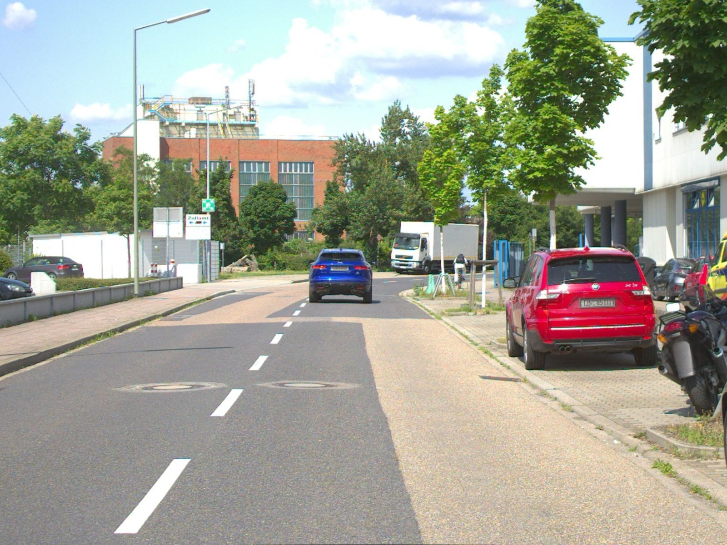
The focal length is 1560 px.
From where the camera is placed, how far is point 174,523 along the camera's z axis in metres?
8.92

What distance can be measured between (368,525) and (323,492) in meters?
1.33

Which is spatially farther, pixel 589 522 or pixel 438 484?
pixel 438 484

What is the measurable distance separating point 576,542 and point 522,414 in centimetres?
740

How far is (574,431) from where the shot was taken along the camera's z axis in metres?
14.6

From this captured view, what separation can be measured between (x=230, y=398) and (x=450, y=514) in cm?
772

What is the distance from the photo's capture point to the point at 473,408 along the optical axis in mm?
16357

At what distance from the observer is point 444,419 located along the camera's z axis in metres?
15.2

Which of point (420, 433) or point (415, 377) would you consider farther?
point (415, 377)

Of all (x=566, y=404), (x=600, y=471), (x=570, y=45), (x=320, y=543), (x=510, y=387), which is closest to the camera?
(x=320, y=543)

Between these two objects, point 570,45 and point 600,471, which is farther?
point 570,45

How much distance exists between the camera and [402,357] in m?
24.2

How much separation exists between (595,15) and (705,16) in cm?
1466

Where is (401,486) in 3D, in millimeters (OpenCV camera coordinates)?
(259, 1426, 10472)

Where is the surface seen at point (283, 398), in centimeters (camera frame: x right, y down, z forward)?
(-87, 136, 1692)

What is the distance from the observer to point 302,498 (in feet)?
32.2

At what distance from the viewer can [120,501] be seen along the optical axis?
9.69 meters

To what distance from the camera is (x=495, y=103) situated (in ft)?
130

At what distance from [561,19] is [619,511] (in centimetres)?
1702

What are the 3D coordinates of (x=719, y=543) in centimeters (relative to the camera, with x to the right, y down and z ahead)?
(198, 149, 865)

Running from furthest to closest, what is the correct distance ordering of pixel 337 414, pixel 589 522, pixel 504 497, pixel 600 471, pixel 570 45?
pixel 570 45 > pixel 337 414 > pixel 600 471 > pixel 504 497 > pixel 589 522

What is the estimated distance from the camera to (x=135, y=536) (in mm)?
8435

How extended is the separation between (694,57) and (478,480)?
387cm
